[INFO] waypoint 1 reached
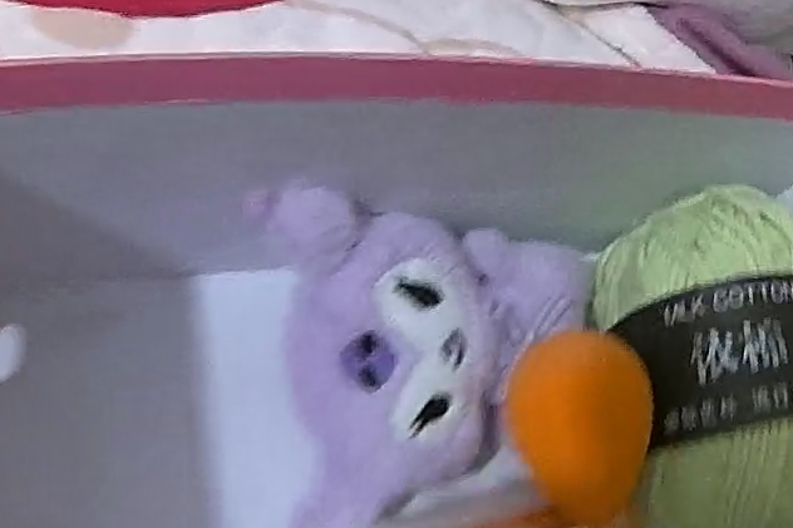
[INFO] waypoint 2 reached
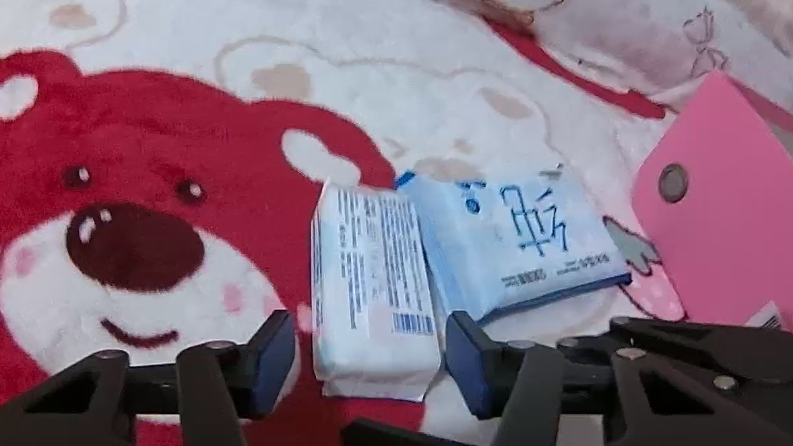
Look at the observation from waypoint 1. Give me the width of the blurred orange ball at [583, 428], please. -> 0.04m
